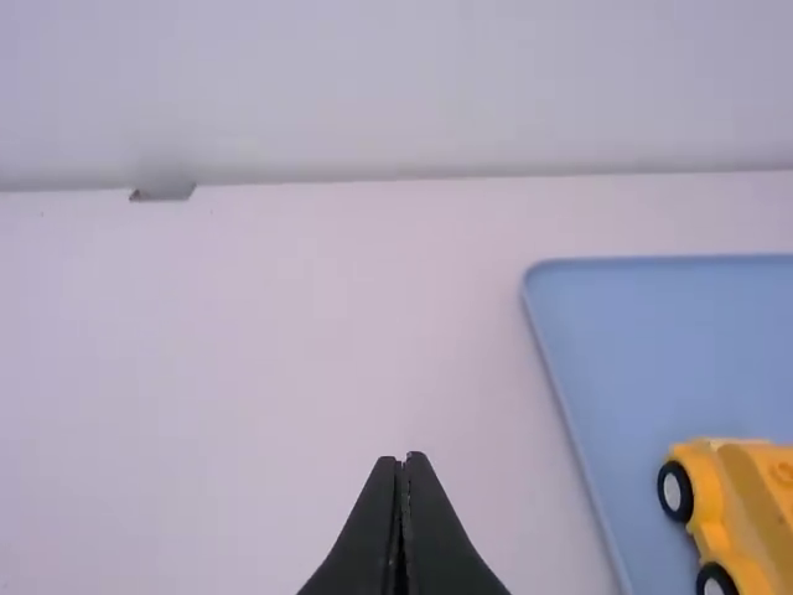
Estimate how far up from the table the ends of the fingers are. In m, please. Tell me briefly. The tips are 0.158 meters up.
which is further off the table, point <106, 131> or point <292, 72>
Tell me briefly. It's point <292, 72>.
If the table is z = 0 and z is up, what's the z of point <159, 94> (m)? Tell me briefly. It's 0.090 meters up.
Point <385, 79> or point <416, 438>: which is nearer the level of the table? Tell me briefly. It's point <416, 438>.
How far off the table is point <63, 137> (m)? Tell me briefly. Its height is 0.047 meters.
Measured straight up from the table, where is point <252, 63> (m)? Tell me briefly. It's 0.117 meters up.
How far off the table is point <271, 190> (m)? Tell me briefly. Its height is 0.000 meters.
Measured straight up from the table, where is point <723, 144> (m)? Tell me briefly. Its height is 0.026 meters.
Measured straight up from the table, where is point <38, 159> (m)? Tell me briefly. It's 0.023 meters up.
